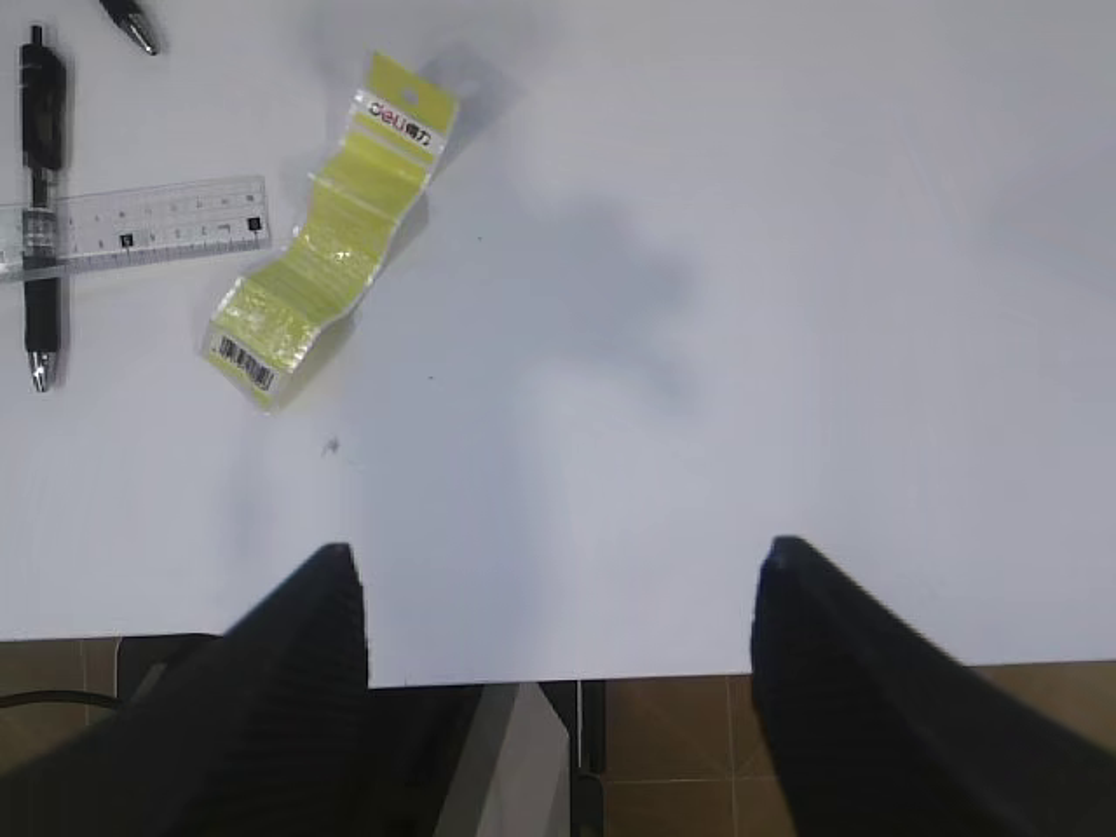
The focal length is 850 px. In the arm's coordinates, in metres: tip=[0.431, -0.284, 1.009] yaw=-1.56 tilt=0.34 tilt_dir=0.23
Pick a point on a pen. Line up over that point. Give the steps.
Pen: at (40, 208)
Spot straight below the gripper: (587, 398)
Error right in the image ≈ -0.218 m
Error up in the image ≈ 0.076 m
Image right, in the arm's axes = (cos(yaw), sin(yaw)) = (cos(-1.56), sin(-1.56)) = (0.011, -1.000)
Image up, in the arm's axes = (-sin(yaw), cos(yaw)) = (1.000, 0.011)
Move = error right × image right + error up × image up = -0.218 × (0.011, -1.000) + 0.076 × (1.000, 0.011) = (0.074, 0.219) m
Target = tip + move = (0.431, -0.284) + (0.074, 0.219) = (0.505, -0.065) m
Length of the move = √(0.074² + 0.219²) = 0.231 m
Lined up before moving (within 0.02 m)? 0.231 ≥ 0.02, so no
